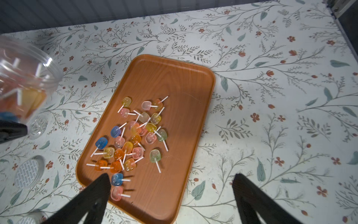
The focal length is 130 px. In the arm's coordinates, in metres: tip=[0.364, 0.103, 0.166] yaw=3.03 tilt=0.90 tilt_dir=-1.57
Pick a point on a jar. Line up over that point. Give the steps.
Jar: pixel (25, 77)
Spot straight below the gripper: (185, 176)
Error right in the picture ≈ -0.151 m
Error up in the picture ≈ 0.086 m
Picture right, in the arm's axes = (cos(yaw), sin(yaw)) = (cos(3.03), sin(3.03)) = (-0.994, 0.111)
Picture up, in the arm's axes = (-sin(yaw), cos(yaw)) = (-0.111, -0.994)
Move = error right × picture right + error up × picture up = -0.151 × (-0.994, 0.111) + 0.086 × (-0.111, -0.994) = (0.141, -0.102) m
Goal = tip + move = (0.364, 0.103) + (0.141, -0.102) = (0.505, 0.001) m
Distance to move = √(0.141² + (-0.102)²) = 0.174 m
Lined up already (within 0.02 m)? 0.174 ≥ 0.02, so no
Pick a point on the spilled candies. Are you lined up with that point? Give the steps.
Spilled candies: pixel (133, 135)
Spot straight below the gripper: (185, 176)
Error right in the picture ≈ -0.105 m
Error up in the picture ≈ 0.070 m
Picture right, in the arm's axes = (cos(yaw), sin(yaw)) = (cos(3.03), sin(3.03)) = (-0.994, 0.111)
Picture up, in the arm's axes = (-sin(yaw), cos(yaw)) = (-0.111, -0.994)
Move = error right × picture right + error up × picture up = -0.105 × (-0.994, 0.111) + 0.070 × (-0.111, -0.994) = (0.097, -0.081) m
Goal = tip + move = (0.364, 0.103) + (0.097, -0.081) = (0.461, 0.022) m
Distance to move = √(0.097² + (-0.081)²) = 0.126 m
Lined up (within 0.02 m)? 0.126 ≥ 0.02, so no
